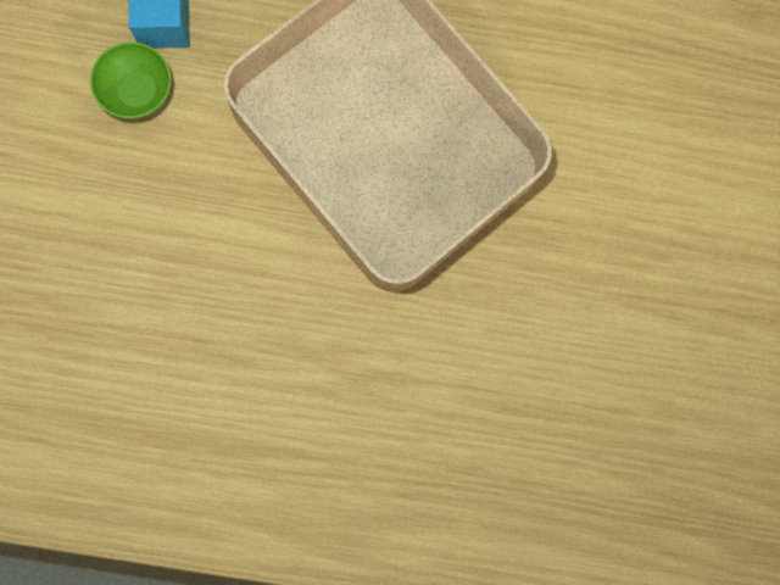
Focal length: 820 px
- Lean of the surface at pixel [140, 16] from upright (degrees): 90
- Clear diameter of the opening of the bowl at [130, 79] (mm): 77
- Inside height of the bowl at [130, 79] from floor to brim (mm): 24
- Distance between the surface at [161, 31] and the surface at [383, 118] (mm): 242
